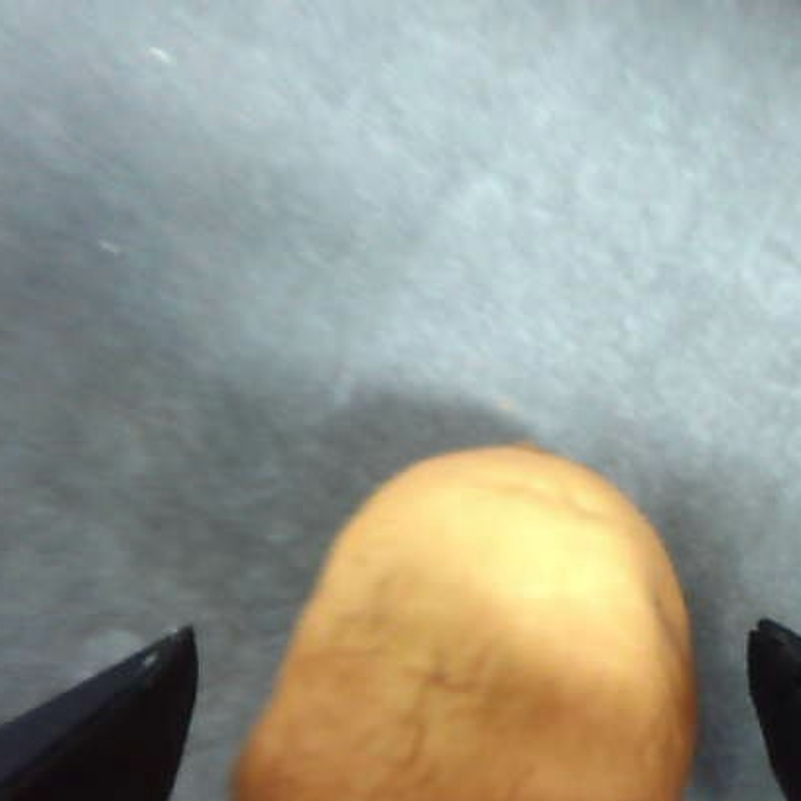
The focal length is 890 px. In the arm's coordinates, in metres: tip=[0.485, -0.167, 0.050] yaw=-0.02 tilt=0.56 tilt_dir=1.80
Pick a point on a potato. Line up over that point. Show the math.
Potato: at (481, 711)
Spot straight below the gripper: (474, 654)
Offset right in the picture ≈ 0.003 m
Offset up in the picture ≈ -0.007 m
Picture right, in the arm's axes = (cos(yaw), sin(yaw)) = (cos(-0.02), sin(-0.02)) = (1.000, -0.020)
Picture up, in the arm's axes = (-sin(yaw), cos(yaw)) = (0.020, 1.000)
Move = offset right · picture right + offset up · picture up = 0.003 · (1.000, -0.020) + (-0.007) · (0.020, 1.000) = (0.003, -0.007) m
Goal = tip + move = (0.485, -0.167) + (0.003, -0.007) = (0.488, -0.174) m
Distance to move = √(0.003² + (-0.007)²) = 0.008 m
Lined up before moving (within 0.02 m)? 0.008 < 0.02, so yes
